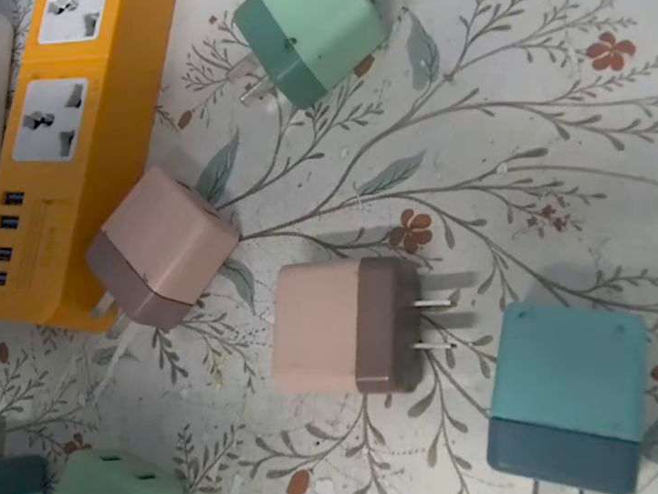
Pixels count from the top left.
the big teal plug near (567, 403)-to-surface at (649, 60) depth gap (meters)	0.036
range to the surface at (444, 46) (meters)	0.235
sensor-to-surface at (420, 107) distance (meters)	0.234
